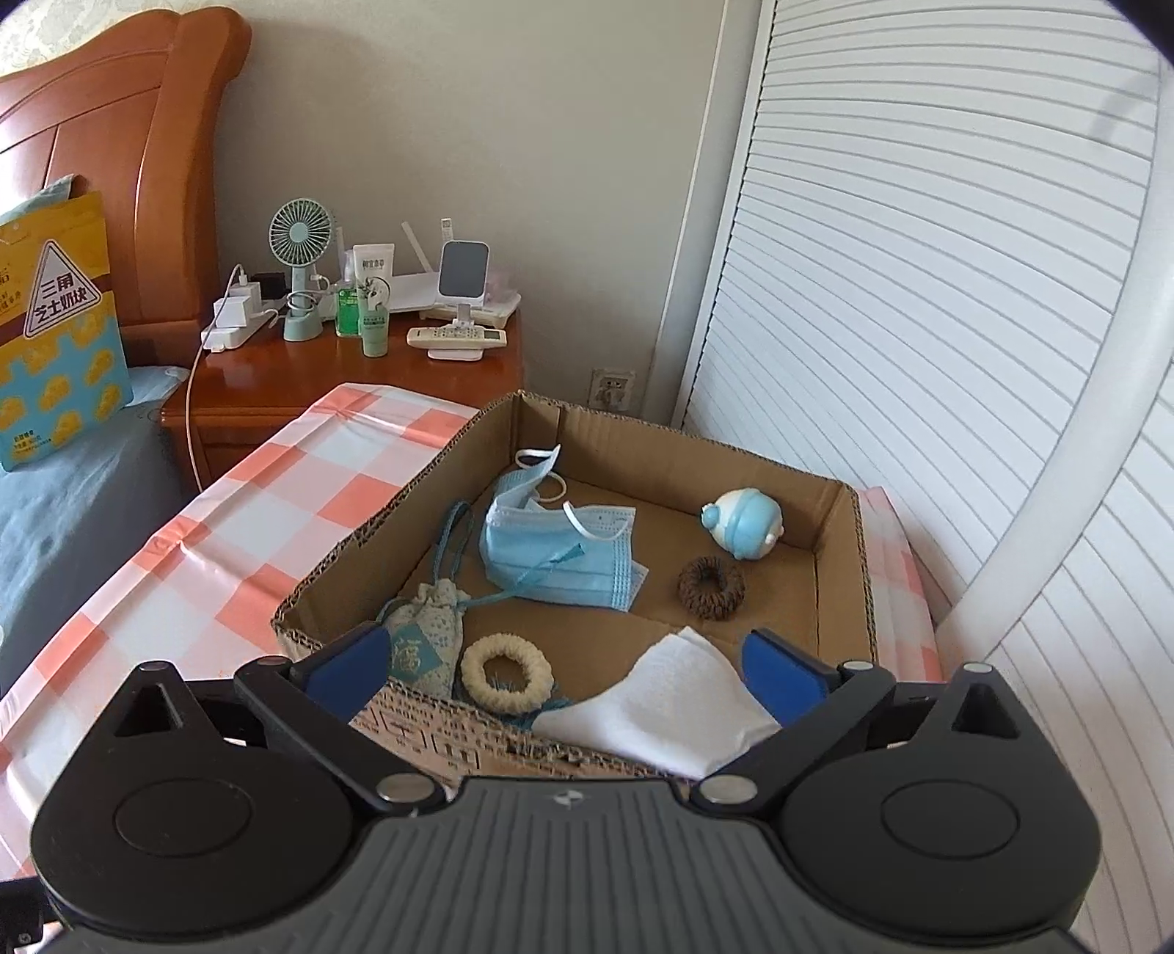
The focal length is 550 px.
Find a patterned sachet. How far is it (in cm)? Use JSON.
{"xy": [426, 639], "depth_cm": 25.3}
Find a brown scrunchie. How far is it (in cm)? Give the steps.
Pixel: (710, 578)
Opposite edges: (680, 572), (741, 605)
Apparent size = sqrt((741 - 680)^2 + (605 - 572)^2) = 69 px
Actual size: about 4.2 cm
Depth = focal length * actual size / apparent size = 550 * 4.2 / 69 = 33.5 cm
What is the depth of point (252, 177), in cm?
71.9
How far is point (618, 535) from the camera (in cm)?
30.5
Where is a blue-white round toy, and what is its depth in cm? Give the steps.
Pixel: (742, 525)
Opposite edges: (720, 496), (772, 548)
Apparent size = sqrt((772 - 720)^2 + (548 - 496)^2) = 74 px
Actual size: about 4.9 cm
Depth = focal length * actual size / apparent size = 550 * 4.9 / 74 = 36.4 cm
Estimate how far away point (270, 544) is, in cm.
33.7
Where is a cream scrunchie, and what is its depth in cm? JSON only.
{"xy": [507, 672], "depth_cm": 26.7}
